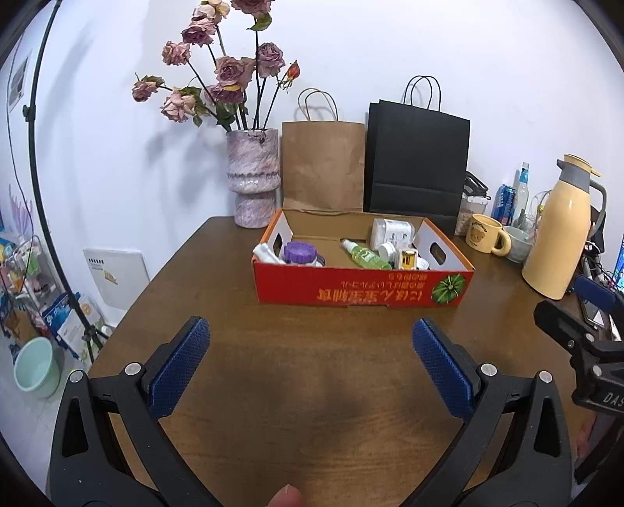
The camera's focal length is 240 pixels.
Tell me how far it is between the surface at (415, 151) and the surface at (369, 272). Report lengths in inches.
About 14.0 inches apart.
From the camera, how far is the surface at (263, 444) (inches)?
I'd say 6.2 inches.
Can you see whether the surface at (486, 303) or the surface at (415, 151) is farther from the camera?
Probably the surface at (415, 151).
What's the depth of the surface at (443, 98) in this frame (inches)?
It's about 19.8 inches away.
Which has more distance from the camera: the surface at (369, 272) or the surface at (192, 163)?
That's the surface at (192, 163).
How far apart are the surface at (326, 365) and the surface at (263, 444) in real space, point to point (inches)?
Roughly 4.5 inches.
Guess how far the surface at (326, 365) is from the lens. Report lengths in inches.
The surface at (326, 365) sits about 9.7 inches away.
